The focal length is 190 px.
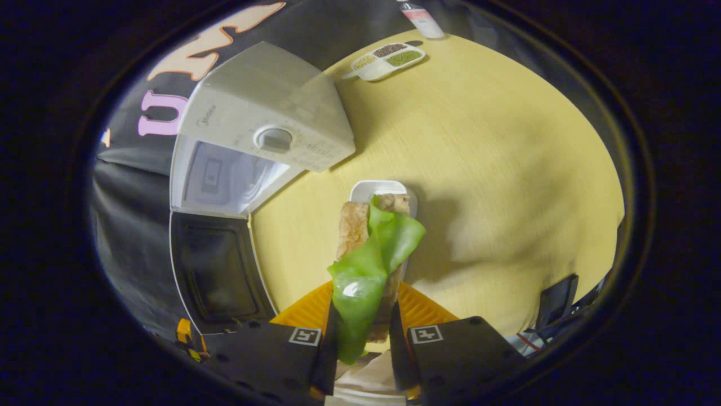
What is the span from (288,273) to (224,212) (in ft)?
0.882

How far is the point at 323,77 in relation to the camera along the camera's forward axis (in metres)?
0.297

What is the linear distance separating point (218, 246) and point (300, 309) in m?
0.452

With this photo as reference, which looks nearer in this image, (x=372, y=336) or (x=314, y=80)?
(x=372, y=336)

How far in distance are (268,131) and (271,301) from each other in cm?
48.0

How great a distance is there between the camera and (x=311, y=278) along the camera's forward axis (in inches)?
12.20

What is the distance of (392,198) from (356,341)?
102 mm

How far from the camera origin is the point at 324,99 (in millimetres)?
241

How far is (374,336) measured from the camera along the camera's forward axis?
9.2cm

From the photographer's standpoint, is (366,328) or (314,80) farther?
(314,80)

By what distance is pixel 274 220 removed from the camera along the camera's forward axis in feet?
1.295

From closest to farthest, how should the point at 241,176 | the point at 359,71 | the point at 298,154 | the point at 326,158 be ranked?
the point at 298,154 < the point at 326,158 < the point at 359,71 < the point at 241,176

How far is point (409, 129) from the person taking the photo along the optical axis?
0.778 ft

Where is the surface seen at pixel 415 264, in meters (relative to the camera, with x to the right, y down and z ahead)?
(0.071, 0.082, 0.214)

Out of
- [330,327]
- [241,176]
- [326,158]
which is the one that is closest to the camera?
[330,327]

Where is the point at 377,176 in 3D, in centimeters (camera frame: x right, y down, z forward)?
(2.5, -5.1, 25.9)

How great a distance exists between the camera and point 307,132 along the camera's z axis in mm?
191

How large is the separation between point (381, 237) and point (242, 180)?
19.45 inches

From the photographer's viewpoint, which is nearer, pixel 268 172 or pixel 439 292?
pixel 439 292

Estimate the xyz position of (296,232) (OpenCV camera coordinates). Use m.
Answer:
(-0.129, 0.056, 0.345)

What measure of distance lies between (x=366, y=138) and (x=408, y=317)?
0.913 ft

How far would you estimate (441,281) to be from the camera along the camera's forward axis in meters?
0.191

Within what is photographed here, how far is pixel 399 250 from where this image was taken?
3.60 inches
